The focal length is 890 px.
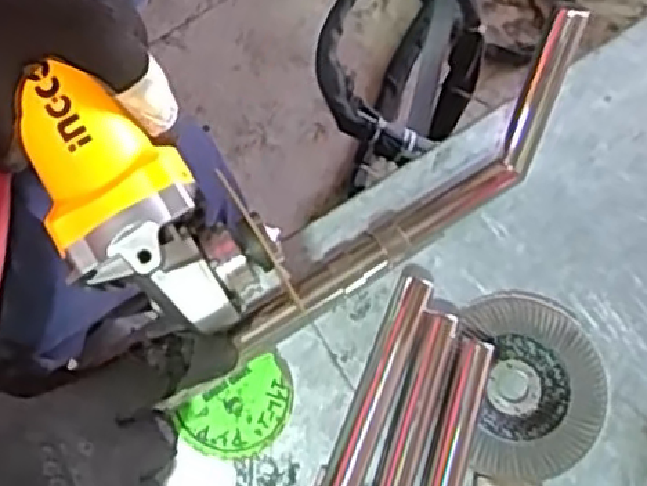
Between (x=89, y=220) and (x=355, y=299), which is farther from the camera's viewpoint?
(x=355, y=299)

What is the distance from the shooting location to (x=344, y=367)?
0.50 metres

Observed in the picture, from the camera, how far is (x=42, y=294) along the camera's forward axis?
1.561 ft

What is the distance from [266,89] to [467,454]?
3.348 ft

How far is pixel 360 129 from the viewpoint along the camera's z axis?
3.002 ft

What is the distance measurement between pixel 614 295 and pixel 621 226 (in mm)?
39

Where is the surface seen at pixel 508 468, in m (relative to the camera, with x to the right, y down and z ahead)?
(0.097, 0.118, 0.493)

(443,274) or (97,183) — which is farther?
(443,274)

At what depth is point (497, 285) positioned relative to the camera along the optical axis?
511 millimetres

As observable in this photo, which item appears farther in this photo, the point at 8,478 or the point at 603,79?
the point at 603,79

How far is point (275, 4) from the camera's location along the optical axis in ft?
4.66

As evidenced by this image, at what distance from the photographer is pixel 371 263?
0.48 m

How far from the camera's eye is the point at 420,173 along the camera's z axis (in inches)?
20.19

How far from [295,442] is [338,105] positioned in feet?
1.59

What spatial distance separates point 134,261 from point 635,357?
28.5cm

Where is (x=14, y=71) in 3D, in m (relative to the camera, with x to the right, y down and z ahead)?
(-0.144, -0.080, 0.400)

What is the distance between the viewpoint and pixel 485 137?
51.9cm

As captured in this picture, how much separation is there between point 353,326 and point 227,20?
3.376 ft

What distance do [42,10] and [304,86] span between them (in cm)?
104.7

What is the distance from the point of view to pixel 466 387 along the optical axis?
1.588 ft

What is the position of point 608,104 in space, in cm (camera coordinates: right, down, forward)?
(16.5, -8.1, 52.9)
